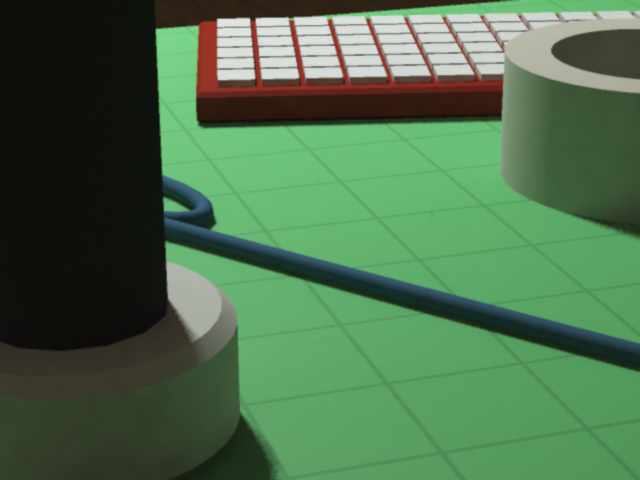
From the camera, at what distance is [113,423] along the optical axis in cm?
37.1

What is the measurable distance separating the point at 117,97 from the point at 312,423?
108 mm

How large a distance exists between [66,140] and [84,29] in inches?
1.04

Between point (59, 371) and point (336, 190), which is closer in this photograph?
point (59, 371)

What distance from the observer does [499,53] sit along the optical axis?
711mm

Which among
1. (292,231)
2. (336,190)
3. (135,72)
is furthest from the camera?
(336,190)

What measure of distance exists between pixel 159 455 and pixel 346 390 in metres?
0.074

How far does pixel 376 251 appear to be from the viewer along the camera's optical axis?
533mm

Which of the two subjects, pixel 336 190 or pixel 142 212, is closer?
pixel 142 212

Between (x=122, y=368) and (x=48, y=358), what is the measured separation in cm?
1.9

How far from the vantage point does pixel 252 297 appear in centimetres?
49.8

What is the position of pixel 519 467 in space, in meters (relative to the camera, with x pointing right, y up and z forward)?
(0.051, -0.058, 0.397)

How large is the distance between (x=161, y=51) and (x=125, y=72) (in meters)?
0.424

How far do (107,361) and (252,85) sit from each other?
0.314 meters

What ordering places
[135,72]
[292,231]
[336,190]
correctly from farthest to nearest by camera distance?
[336,190] → [292,231] → [135,72]

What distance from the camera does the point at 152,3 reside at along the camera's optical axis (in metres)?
0.372

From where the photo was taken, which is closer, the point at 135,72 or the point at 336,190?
the point at 135,72

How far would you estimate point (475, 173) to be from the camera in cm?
60.8

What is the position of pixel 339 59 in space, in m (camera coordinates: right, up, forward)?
(0.009, 0.082, 0.714)

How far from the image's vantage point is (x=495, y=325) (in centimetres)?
47.3

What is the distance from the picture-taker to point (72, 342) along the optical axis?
381 millimetres

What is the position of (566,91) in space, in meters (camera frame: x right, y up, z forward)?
(0.087, 0.052, 0.553)

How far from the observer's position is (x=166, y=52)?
782 mm
